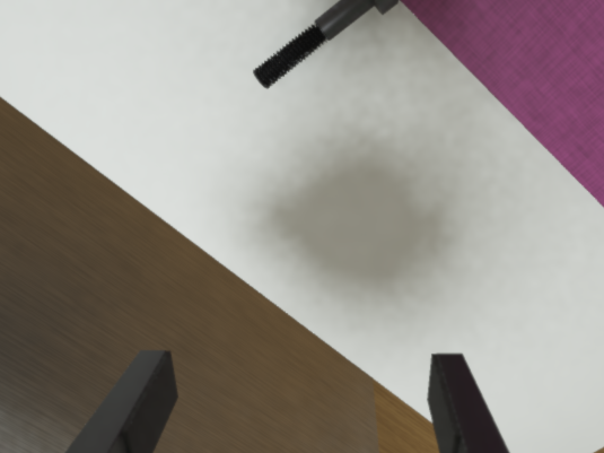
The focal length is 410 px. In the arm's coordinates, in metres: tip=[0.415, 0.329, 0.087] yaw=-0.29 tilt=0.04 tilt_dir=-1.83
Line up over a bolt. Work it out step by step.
Bolt: at (332, 22)
Going straight down, the gripper lands at: (323, 179)
Offset right in the picture: about 0.006 m
Offset up in the picture: about 0.085 m
Picture right, in the arm's axes = (cos(yaw), sin(yaw)) = (cos(-0.29), sin(-0.29)) = (0.958, -0.286)
Picture up, in the arm's axes = (-sin(yaw), cos(yaw)) = (0.286, 0.958)
Move = offset right * picture right + offset up * picture up = 0.006 * (0.958, -0.286) + 0.085 * (0.286, 0.958) = (0.030, 0.080) m
Goal = tip + move = (0.415, 0.329) + (0.030, 0.080) = (0.445, 0.409) m
Length of the move = sqrt(0.030^2 + 0.080^2) = 0.085 m
Lined up before the move (within 0.02 m)? 0.085 >= 0.02, so no
